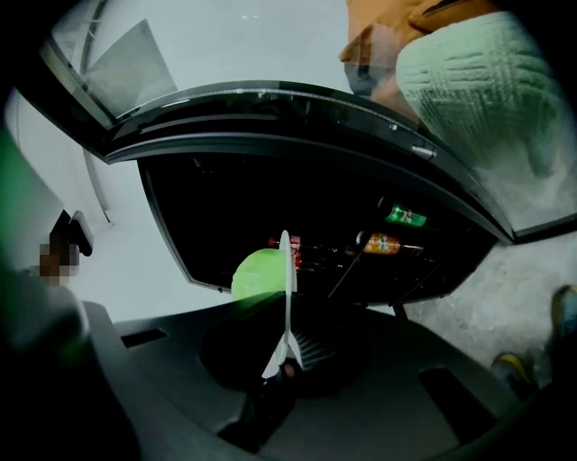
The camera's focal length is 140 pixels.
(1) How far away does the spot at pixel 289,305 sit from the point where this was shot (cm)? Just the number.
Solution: 10.0
